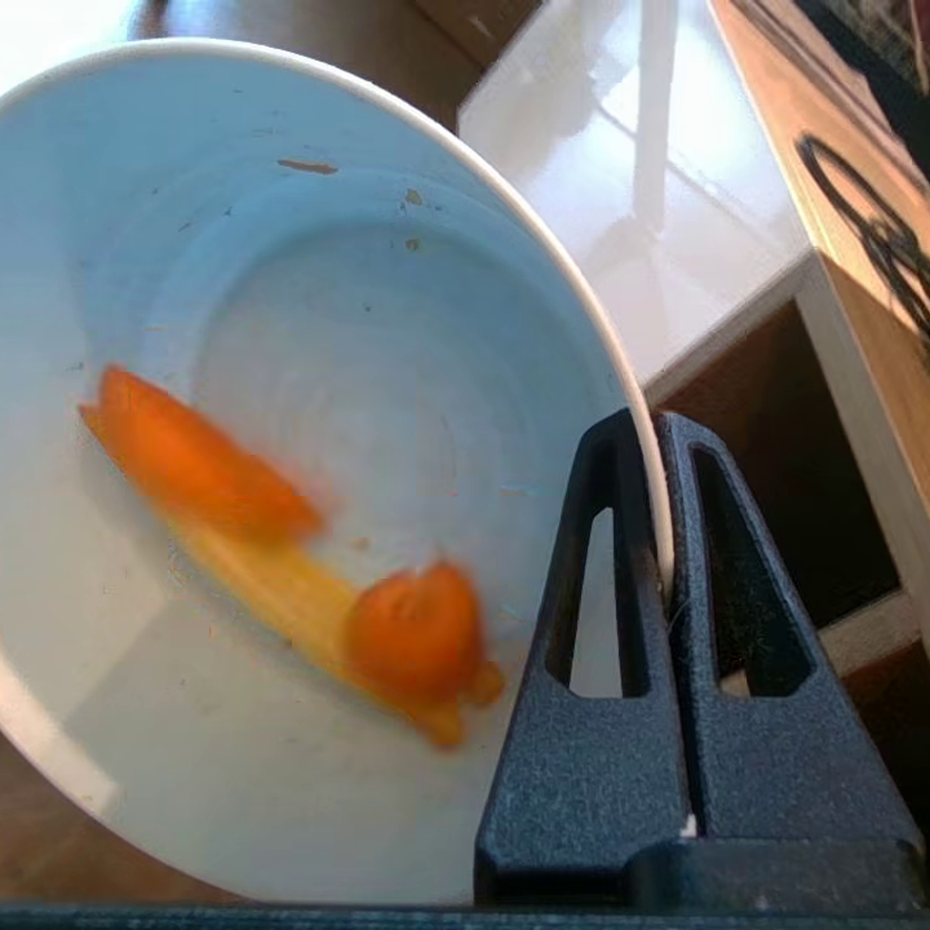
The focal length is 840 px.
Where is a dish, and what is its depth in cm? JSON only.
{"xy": [247, 322], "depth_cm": 15.5}
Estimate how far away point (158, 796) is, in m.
0.139
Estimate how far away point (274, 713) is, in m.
0.158
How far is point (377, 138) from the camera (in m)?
0.116
